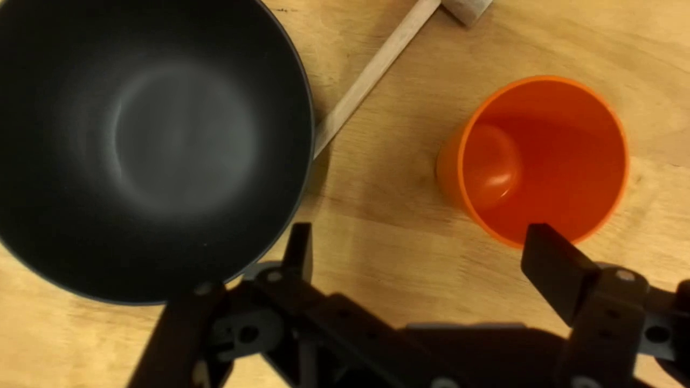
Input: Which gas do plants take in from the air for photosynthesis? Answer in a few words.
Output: Carbon dioxide
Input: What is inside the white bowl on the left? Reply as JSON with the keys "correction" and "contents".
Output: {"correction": "The bowl on the left is black, not white.", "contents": "nothing, it is empty"}
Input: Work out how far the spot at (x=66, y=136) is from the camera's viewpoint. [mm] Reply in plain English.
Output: Maybe 236 mm.
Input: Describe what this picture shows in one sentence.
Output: A black gripper is held over a light wooden surface with a large dark bowl, an orange cup and a wooden stick-like handle with a block-shaped end.
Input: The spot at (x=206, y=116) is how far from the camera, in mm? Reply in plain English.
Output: That's 255 mm.
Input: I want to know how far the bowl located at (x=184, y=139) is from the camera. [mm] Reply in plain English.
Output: The bowl located at (x=184, y=139) sits about 255 mm away.
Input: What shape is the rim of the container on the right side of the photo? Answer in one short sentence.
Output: Its rim is round.
